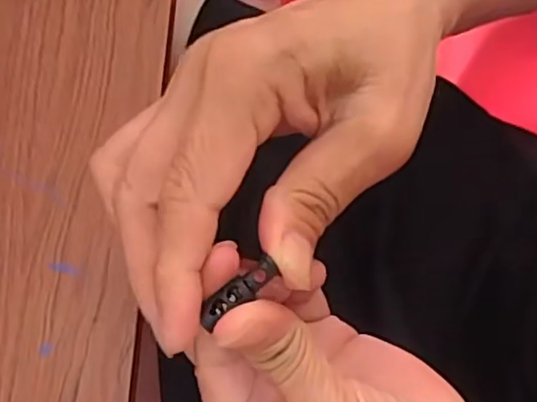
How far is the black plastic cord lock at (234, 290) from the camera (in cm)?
19.3
